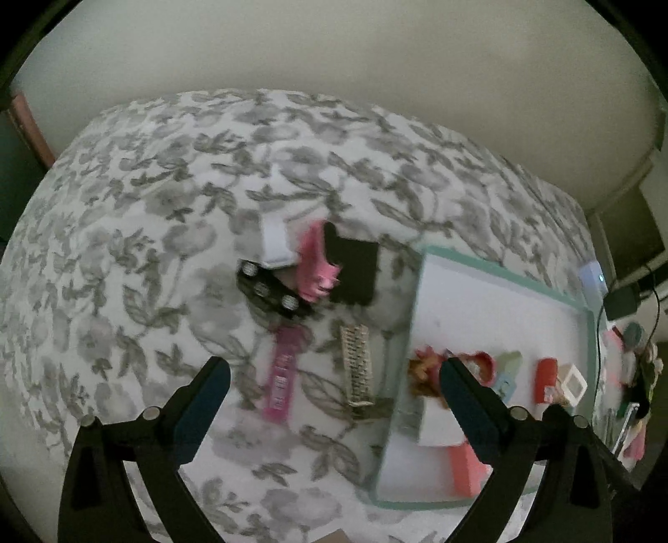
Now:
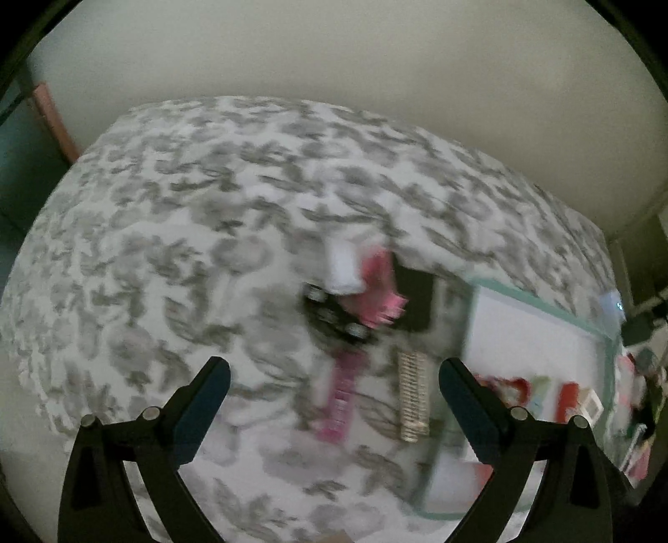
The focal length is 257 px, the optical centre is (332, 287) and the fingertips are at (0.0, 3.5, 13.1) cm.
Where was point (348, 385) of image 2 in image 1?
[288, 361]
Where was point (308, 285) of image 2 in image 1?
[243, 261]
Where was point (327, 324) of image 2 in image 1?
[261, 298]
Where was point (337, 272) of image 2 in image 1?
[268, 246]
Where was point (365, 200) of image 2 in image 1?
[310, 178]
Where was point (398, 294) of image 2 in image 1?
[330, 263]
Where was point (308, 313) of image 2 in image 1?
[246, 289]
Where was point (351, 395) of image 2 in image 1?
[291, 372]
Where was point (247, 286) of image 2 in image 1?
[193, 268]
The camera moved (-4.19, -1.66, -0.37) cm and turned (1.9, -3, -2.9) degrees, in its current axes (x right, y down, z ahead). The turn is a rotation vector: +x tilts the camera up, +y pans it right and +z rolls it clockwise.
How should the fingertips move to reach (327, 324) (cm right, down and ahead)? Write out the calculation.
Same point in image 1: (261, 298)
Lens distortion: small
Corrected for the turn = (261, 298) rotated by (-1.9, 3, 2.9) degrees = (275, 303)
Disparity in x = 275 − 327 = -52 px
Pixels from centre = 275 − 332 = -57 px
Depth = (focal length × move right − pixels from centre × move ahead) ÷ disparity = (257 × (-4.19) − (-57) × (-0.37)) ÷ (-52) = (-1076.83 − 21.09) ÷ (-52) = -1097.92 ÷ (-52) = 21.1 cm
Right of the camera = (x − centre x) × depth ÷ focal length = (327 − 332) × 21.1 ÷ 257 = -0.4 cm
Down from the camera = (y − centre y) × depth ÷ focal length = (324 − 287) × 21.1 ÷ 257 = 3.0 cm
From the fingertips = (right, down, depth) − fingertips = (-0.4, 3.0, 21.1) − (0.0, 3.5, 13.1) = (-0.4, -0.5, 8.0) cm
Between the fingers? no
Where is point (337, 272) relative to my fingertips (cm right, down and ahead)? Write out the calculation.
Same point in image 1: (268, 246)
Lens distortion: small
Corrected for the turn = (268, 246) rotated by (-1.9, 3, 2.9) degrees = (284, 252)
Disparity in x = 284 − 337 = -53 px
Pixels from centre = 284 − 332 = -48 px
Depth = (focal length × move right − pixels from centre × move ahead) ÷ disparity = (257 × (-4.19) − (-48) × (-0.37)) ÷ (-53) = (-1076.83 − 17.76) ÷ (-53) = -1094.59 ÷ (-53) = 20.7 cm
Right of the camera ≈ 0.3 cm
Down from the camera ≈ -1.1 cm
From the fingertips = (right, down, depth) − fingertips = (0.3, -1.1, 20.7) − (0.0, 3.5, 13.1) = (0.3, -4.6, 7.6) cm
Between the fingers? no
